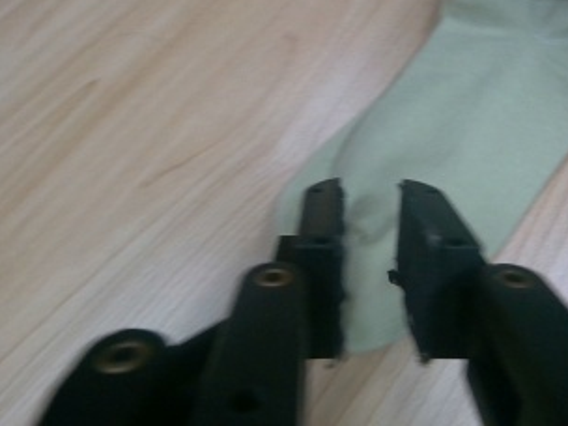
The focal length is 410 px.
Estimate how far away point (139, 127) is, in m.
0.181
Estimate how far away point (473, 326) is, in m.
0.075
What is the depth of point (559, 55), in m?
0.179
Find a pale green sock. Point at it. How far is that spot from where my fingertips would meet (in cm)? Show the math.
Where the fingertips would meet: pixel (367, 229), depth ~ 11.4 cm
Pale green sock: pixel (537, 58), depth ~ 17.8 cm
Ahead = object depth - fingertip depth = 17.8 - 11.4 = 6.4 cm
Right of the fingertips ~ 8.1 cm
Down from the fingertips ~ -7.1 cm
Distance = sqrt(ahead**2 + right**2 + down**2) = sqrt(6.4**2 + 8.1**2 + (-7.1)**2) = 12.5 cm
